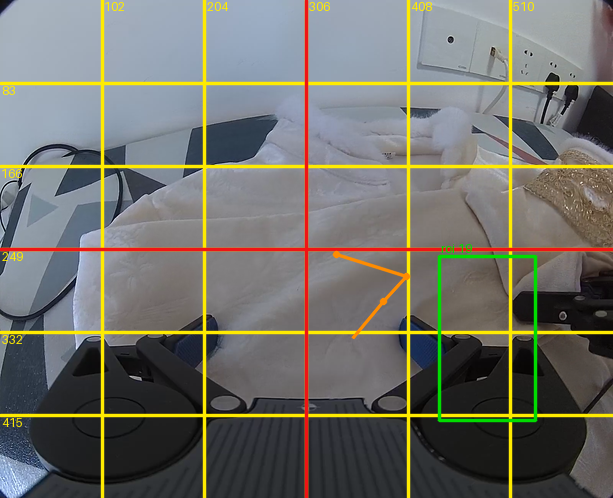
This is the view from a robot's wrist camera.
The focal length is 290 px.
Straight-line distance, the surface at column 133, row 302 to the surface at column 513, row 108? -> 58.4 cm
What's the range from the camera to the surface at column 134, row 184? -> 24.7 cm
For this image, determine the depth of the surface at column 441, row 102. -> 34.8 cm
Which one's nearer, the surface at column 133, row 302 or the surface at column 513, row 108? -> The surface at column 133, row 302
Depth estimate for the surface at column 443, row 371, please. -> 7.2 cm
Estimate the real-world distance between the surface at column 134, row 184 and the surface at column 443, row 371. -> 29.8 cm
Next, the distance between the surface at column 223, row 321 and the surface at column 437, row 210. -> 14.9 cm
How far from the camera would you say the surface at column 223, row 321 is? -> 14.5 cm
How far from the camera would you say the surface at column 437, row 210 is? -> 17.5 cm
